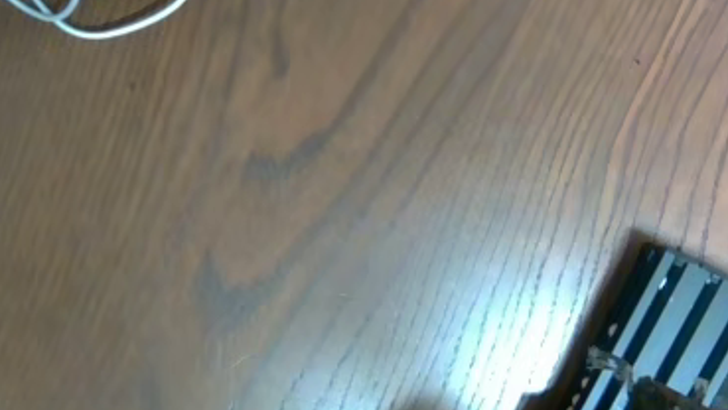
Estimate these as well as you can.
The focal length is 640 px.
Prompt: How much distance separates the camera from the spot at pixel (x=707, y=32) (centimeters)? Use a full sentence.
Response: The estimated depth of the spot at pixel (x=707, y=32) from the camera is 35.0 centimeters.

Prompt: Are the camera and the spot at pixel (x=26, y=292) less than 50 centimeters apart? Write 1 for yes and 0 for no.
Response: 1

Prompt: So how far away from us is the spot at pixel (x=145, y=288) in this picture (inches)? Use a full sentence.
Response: The z-distance from the camera to the spot at pixel (x=145, y=288) is 12.8 inches.

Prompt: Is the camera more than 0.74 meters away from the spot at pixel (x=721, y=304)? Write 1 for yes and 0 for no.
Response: 0

